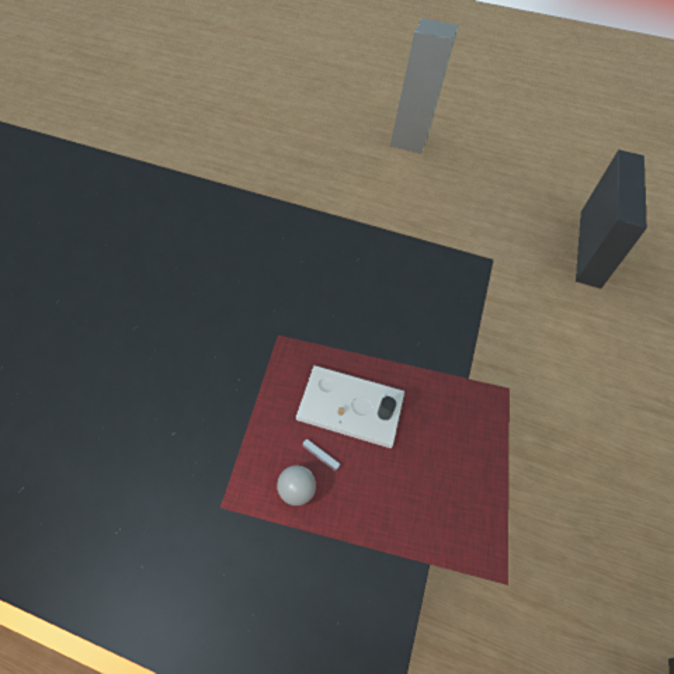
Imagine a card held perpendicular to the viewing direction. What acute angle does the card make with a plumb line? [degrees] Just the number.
53

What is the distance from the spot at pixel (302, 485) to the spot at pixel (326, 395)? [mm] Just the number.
216

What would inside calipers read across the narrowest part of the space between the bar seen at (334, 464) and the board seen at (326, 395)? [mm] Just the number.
38

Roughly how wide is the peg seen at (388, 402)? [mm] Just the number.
30

